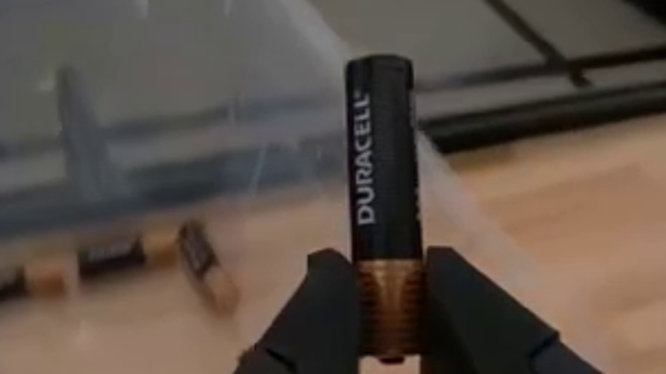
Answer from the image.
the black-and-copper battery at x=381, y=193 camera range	10 cm
